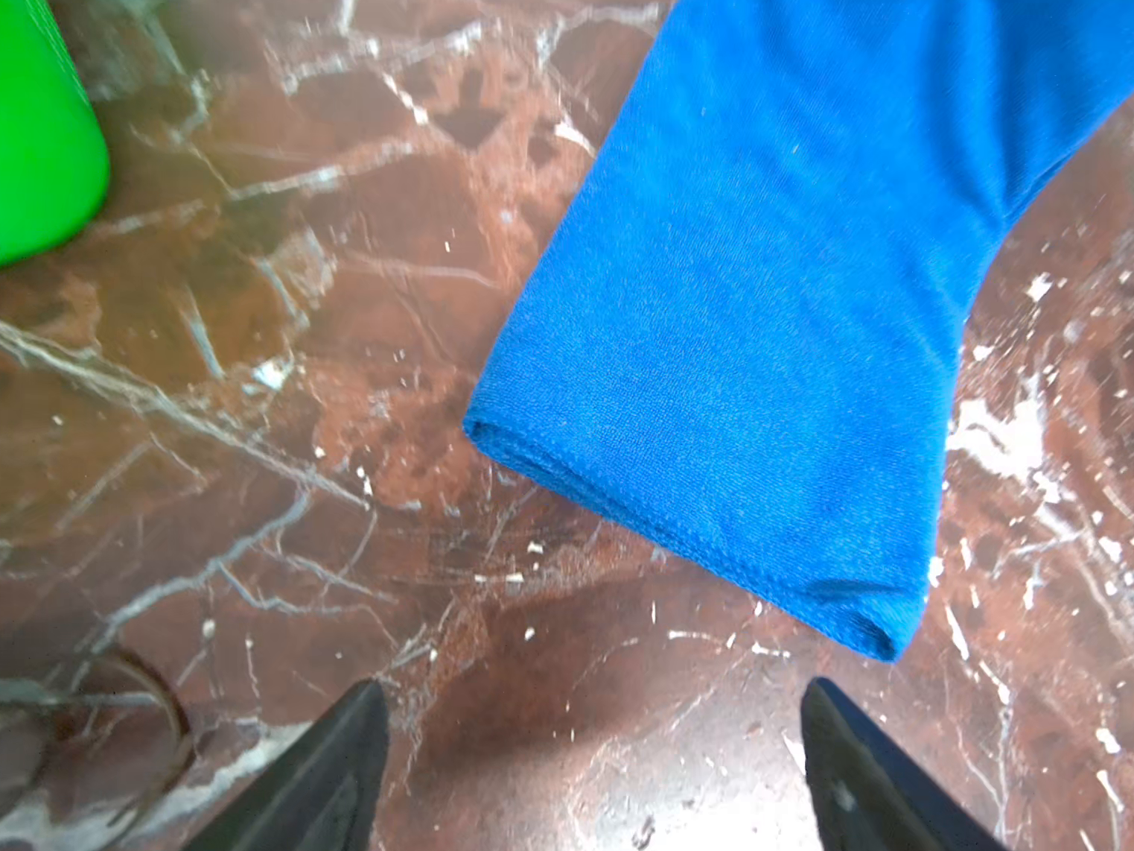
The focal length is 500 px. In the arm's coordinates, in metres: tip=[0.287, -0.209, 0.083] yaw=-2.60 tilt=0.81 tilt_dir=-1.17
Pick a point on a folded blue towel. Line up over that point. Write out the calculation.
Folded blue towel: at (772, 328)
Where the gripper would land: (558, 671)
Offset right in the image ≈ 0.078 m
Offset up in the image ≈ 0.112 m
Image right, in the arm's axes = (cos(yaw), sin(yaw)) = (cos(-2.60), sin(-2.60)) = (-0.857, -0.516)
Image up, in the arm's axes = (-sin(yaw), cos(yaw)) = (0.516, -0.857)
Move = offset right × image right + offset up × image up = 0.078 × (-0.857, -0.516) + 0.112 × (0.516, -0.857) = (-0.009, -0.136) m
Goal = tip + move = (0.287, -0.209) + (-0.009, -0.136) = (0.278, -0.345) m
Length of the move = √((-0.009)² + (-0.136)²) = 0.136 m
Already lined up (within 0.02 m)? 0.136 ≥ 0.02, so no
